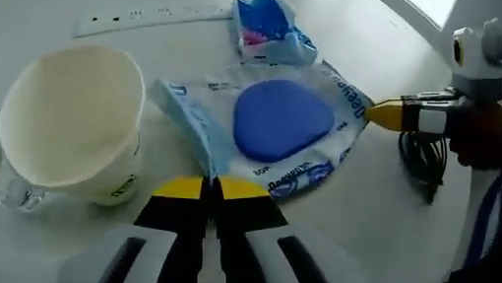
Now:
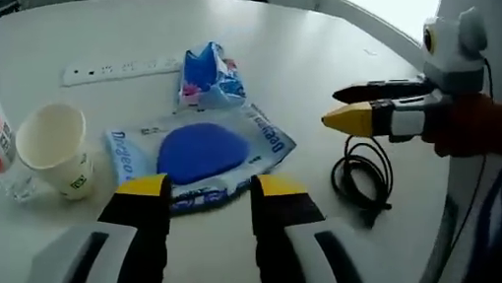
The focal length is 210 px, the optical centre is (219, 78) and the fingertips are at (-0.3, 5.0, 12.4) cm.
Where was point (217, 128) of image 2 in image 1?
[295, 87]
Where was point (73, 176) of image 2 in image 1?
[118, 180]
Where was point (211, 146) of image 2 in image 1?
[293, 109]
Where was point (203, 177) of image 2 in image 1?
[296, 150]
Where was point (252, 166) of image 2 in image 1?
[341, 133]
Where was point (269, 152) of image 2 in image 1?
[352, 117]
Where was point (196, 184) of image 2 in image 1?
[292, 160]
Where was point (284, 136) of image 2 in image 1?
[366, 99]
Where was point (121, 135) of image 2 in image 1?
[182, 91]
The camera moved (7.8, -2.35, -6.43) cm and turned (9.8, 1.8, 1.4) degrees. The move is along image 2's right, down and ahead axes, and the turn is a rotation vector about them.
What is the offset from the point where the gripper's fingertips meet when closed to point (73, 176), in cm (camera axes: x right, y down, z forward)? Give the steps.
Match in image 1: (118, 180)
Lens distortion: too large to triangulate
Depth by eye ≈ 13.6 cm
Right of the camera ≈ -12.9 cm
Down from the camera ≈ 8.7 cm
Offset = (right, down, depth) - fingertips = (-12.9, 8.7, 13.6) - (-0.3, 5.0, 12.4) = (-12.6, 3.7, 1.2) cm
Between the fingers? no
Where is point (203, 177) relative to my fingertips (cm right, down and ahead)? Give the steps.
Match in image 1: (296, 150)
Lens distortion: too large to triangulate
Depth by eye ≈ 20.9 cm
Right of the camera ≈ -1.8 cm
Down from the camera ≈ 10.8 cm
Offset = (right, down, depth) - fingertips = (-1.8, 10.8, 20.9) - (-0.3, 5.0, 12.4) = (-1.5, 5.8, 8.5) cm
Between the fingers? no
